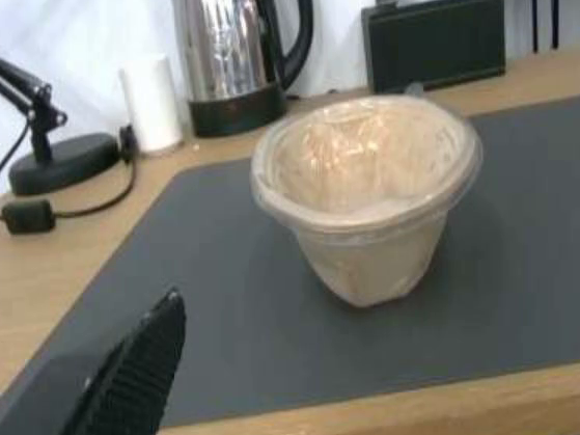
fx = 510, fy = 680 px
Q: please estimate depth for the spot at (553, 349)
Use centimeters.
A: 23.4cm from the camera.
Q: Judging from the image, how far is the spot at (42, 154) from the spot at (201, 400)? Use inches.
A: roughly 22.5in
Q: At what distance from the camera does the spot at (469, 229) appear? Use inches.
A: It's 14.1in away.
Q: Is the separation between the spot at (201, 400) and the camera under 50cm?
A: yes
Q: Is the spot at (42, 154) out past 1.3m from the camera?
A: no
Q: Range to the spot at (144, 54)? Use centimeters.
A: 89.4cm from the camera.
